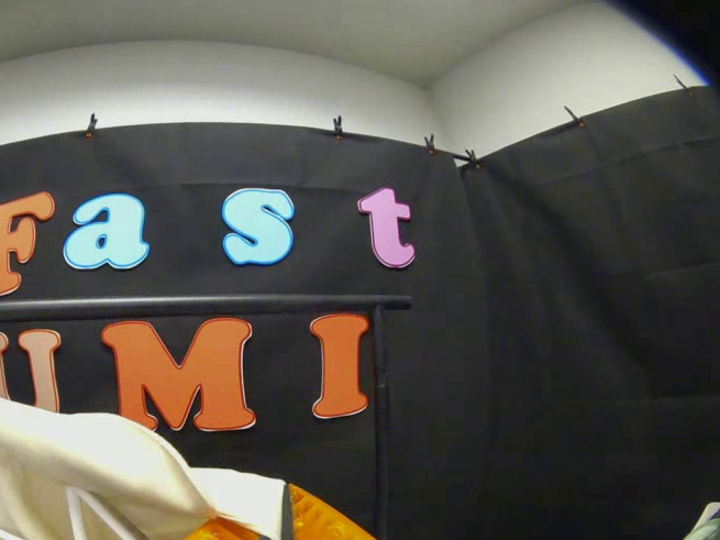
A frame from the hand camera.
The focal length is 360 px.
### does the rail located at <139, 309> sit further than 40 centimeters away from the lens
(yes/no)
No.

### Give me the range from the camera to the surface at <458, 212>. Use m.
1.309 meters.

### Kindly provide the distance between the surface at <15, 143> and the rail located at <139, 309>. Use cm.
117.1 centimeters.

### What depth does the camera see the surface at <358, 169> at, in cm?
119.5 centimeters.

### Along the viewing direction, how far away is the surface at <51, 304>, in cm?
19.3 centimeters.

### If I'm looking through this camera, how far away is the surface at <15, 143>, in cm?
67.7 centimeters.

